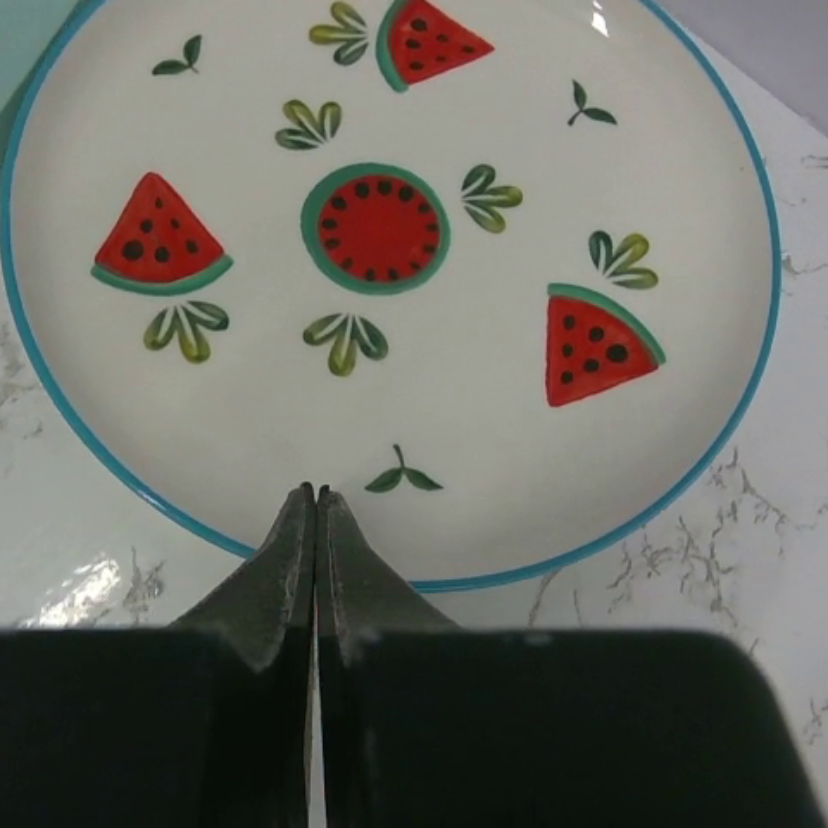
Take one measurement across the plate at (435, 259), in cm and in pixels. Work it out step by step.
Actual span ~ 20.2 cm
Edge pixels: (9, 294), (777, 294)
Span in pixels = 777 - 9 = 768 px
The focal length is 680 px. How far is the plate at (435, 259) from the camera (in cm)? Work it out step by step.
Distance from the camera = focal length * actual span / span in pixels = 680 * 20.2 / 768 = 17.9 cm
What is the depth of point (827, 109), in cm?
21.5
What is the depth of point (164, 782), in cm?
3.0
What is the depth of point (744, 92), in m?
0.22
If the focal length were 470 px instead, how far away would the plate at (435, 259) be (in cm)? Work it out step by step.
Distance from the camera = focal length * actual span / span in pixels = 470 * 20.2 / 768 = 12.4 cm
